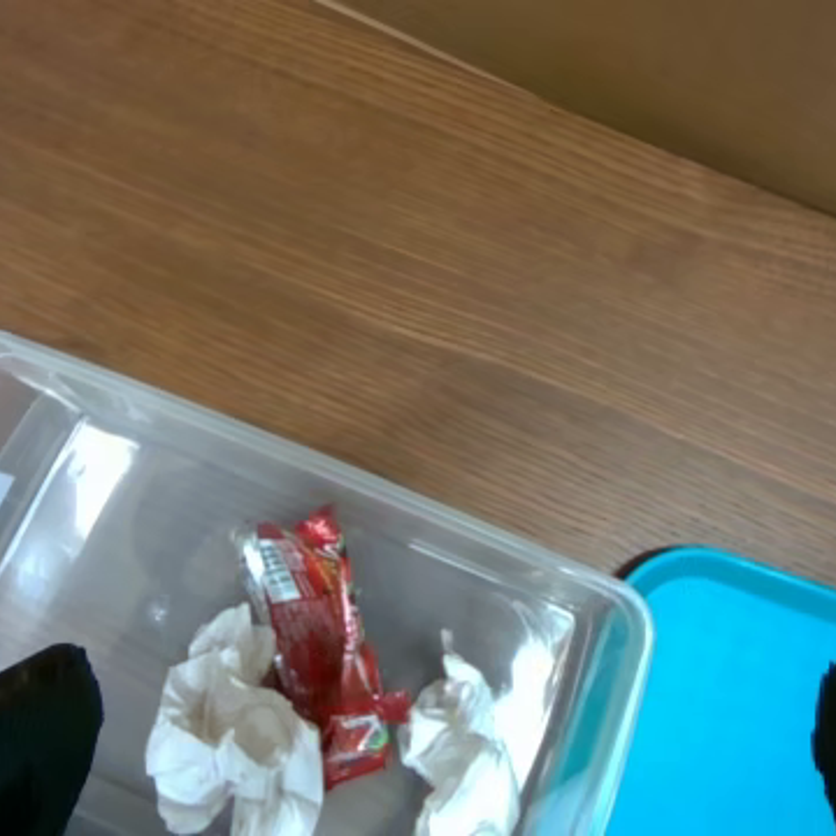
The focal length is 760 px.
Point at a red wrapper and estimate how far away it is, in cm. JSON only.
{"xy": [300, 579], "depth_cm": 36.0}
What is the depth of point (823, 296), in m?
0.441
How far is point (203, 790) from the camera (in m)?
0.307
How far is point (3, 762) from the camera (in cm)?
7.6
